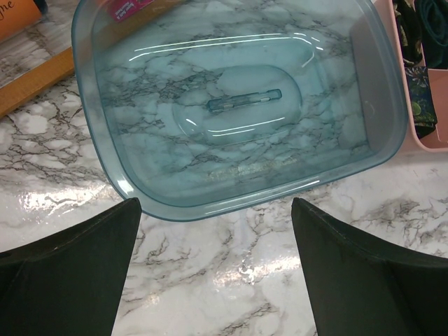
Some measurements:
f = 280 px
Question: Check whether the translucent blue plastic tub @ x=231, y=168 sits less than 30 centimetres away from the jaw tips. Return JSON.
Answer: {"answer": true}

